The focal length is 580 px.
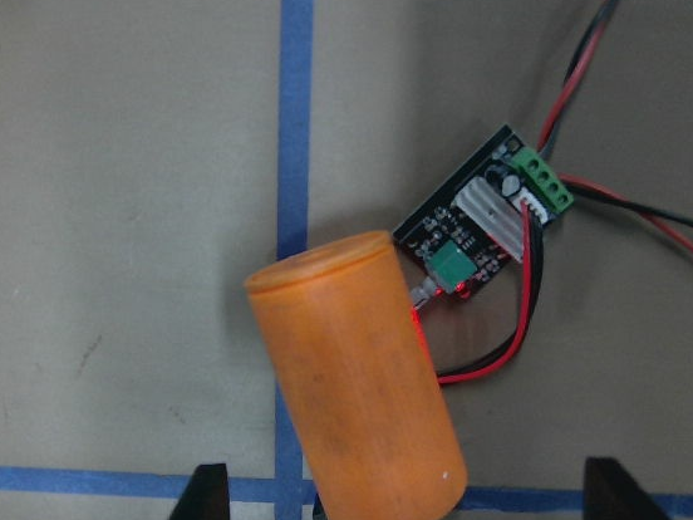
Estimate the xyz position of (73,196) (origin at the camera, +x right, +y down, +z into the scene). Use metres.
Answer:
(-0.092, -0.021, 0.197)

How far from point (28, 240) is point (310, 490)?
13.4cm

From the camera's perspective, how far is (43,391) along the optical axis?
0.21 metres

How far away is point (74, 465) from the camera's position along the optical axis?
0.22 metres

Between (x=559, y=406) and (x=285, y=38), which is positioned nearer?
(x=285, y=38)

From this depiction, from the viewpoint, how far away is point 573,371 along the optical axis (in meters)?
0.21

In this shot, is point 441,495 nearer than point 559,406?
Yes

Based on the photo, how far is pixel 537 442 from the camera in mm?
215

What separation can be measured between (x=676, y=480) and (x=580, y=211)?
0.368 feet

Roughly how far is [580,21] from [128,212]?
0.16 meters

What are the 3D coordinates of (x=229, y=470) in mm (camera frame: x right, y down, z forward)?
(-44, 79, 218)

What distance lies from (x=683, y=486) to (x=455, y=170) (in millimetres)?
150

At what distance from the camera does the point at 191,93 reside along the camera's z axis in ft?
0.62

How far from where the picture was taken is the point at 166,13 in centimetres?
18.5

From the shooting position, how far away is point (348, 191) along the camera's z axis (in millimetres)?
196

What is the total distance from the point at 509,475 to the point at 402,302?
0.316 ft

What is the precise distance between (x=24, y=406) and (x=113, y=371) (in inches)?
1.43

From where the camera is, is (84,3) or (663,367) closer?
(84,3)

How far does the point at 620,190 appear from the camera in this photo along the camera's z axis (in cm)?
19.5

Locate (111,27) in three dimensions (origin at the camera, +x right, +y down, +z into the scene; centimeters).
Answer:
(-7.4, -7.4, 18.6)

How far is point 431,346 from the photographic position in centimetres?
20.7
